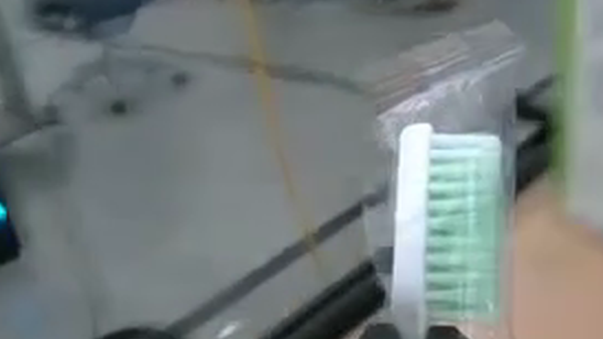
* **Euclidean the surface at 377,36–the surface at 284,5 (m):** 1.13
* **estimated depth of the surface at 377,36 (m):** 3.94
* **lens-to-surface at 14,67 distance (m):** 3.49
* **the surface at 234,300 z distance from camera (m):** 1.91
